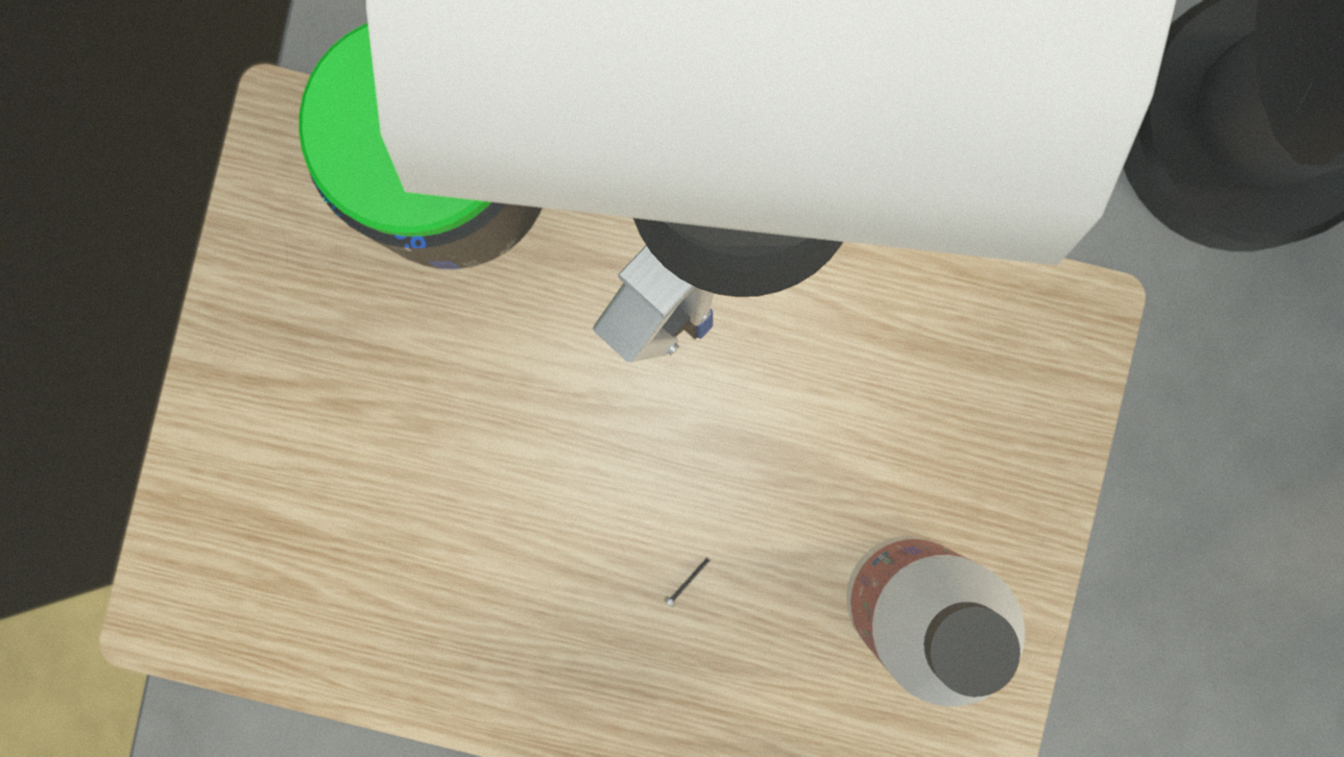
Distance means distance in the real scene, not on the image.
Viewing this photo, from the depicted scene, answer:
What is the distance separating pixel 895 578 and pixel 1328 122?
0.211 metres

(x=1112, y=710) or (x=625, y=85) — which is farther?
(x=1112, y=710)

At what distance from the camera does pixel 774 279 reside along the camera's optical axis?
364 millimetres

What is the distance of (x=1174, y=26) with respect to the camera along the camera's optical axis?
22.33 inches

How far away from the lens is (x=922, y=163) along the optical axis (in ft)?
0.671

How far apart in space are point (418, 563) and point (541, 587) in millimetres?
54

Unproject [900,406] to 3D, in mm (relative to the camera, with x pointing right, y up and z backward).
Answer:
(98, -12, -594)

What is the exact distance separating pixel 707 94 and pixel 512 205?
0.329 metres

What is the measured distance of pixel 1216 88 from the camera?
541 millimetres

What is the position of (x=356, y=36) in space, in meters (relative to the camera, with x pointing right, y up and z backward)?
(-0.112, 0.121, -0.492)

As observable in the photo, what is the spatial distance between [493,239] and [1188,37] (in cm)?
29.4

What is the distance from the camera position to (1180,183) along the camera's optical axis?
22.17 inches

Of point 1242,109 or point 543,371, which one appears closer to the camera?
point 1242,109

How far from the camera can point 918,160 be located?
0.204 meters

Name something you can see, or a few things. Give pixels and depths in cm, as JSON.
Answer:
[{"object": "bottle", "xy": [936, 621], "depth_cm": 46.8}]

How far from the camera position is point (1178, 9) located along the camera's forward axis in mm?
600

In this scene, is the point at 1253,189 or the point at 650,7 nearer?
the point at 650,7

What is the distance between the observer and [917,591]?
1.614ft
